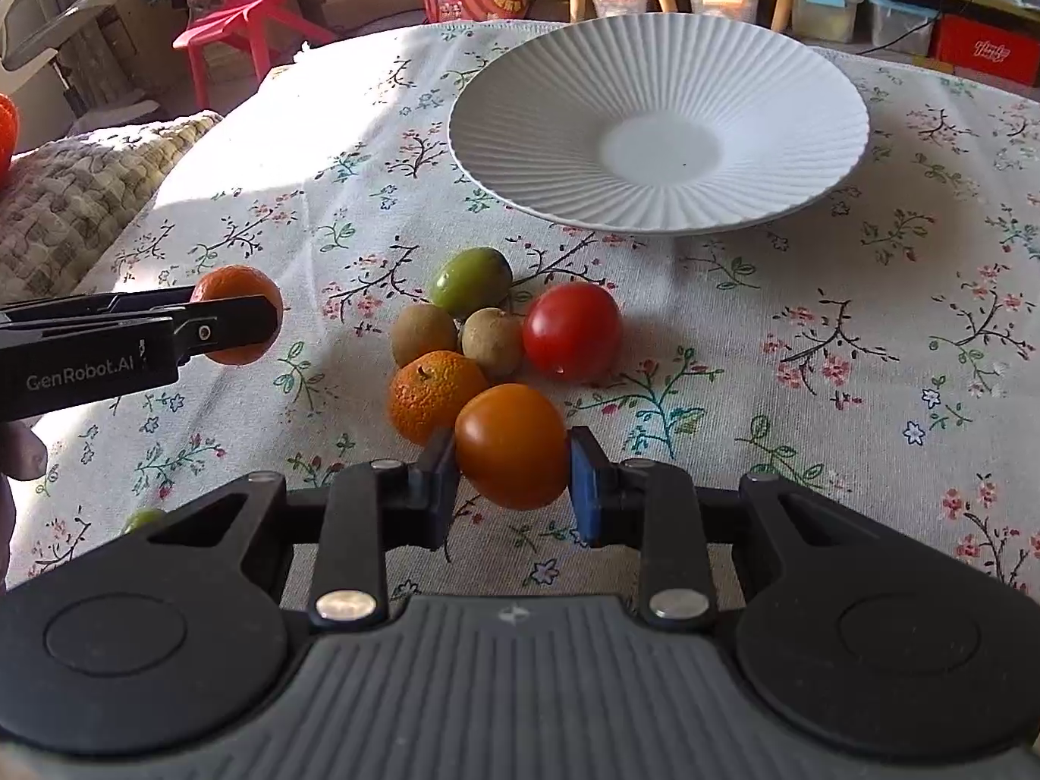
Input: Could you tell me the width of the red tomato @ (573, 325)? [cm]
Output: 3.4 centimeters
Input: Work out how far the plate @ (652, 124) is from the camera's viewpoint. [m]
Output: 0.298 meters
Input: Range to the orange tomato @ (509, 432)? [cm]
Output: 12.8 centimeters
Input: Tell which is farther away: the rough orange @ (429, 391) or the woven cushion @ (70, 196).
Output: the woven cushion
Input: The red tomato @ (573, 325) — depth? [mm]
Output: 194 millimeters
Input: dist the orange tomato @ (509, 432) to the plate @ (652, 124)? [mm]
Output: 229 millimeters
